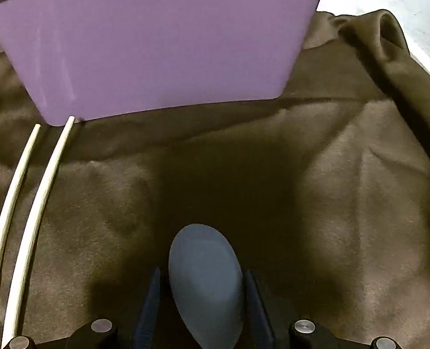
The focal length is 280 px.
Of the brown cloth @ x=337, y=187 and the grey-blue silicone spoon @ x=207, y=256, which sits deeper in the scene?
=> the brown cloth
Of pixel x=340, y=99 and the purple compartment holder @ x=146, y=29, which sits deeper in the scene?
=> pixel x=340, y=99
Of pixel x=70, y=325 and pixel x=211, y=67, which sits deeper in the scene?
=> pixel x=211, y=67
Of pixel x=189, y=236 and pixel x=19, y=82, which sits deeper in the scene?
=> pixel x=19, y=82
